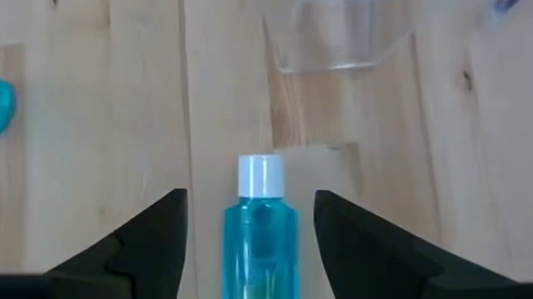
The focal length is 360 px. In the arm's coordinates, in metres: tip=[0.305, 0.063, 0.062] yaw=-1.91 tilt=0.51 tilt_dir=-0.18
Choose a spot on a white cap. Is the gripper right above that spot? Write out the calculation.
White cap: pixel (261, 177)
Where the gripper would land: (251, 200)
Gap right in the picture: about 0.005 m
Gap up in the picture: about 0.010 m
Picture right, in the arm's axes = (cos(yaw), sin(yaw)) = (cos(-1.91), sin(-1.91)) = (-0.333, -0.943)
Picture up, in the arm's axes = (-sin(yaw), cos(yaw)) = (0.943, -0.333)
Move = gap right * picture right + gap up * picture up = 0.005 * (-0.333, -0.943) + 0.010 * (0.943, -0.333) = (0.008, -0.008) m
Goal = tip + move = (0.305, 0.063) + (0.008, -0.008) = (0.313, 0.055) m
Length of the move = sqrt(0.008^2 + (-0.008)^2) = 0.011 m
Lined up (within 0.02 m)? 0.011 < 0.02, so yes
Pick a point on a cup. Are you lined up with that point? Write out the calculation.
Cup: pixel (338, 38)
Where the gripper would land: (251, 200)
Gap right in the picture: about 0.047 m
Gap up in the picture: about 0.083 m
Picture right, in the arm's axes = (cos(yaw), sin(yaw)) = (cos(-1.91), sin(-1.91)) = (-0.333, -0.943)
Picture up, in the arm's axes = (-sin(yaw), cos(yaw)) = (0.943, -0.333)
Move = gap right * picture right + gap up * picture up = 0.047 * (-0.333, -0.943) + 0.083 * (0.943, -0.333) = (0.063, -0.072) m
Goal = tip + move = (0.305, 0.063) + (0.063, -0.072) = (0.368, -0.009) m
Length of the move = sqrt(0.063^2 + (-0.072)^2) = 0.096 m
Lined up (within 0.02 m)? 0.096 >= 0.02, so no
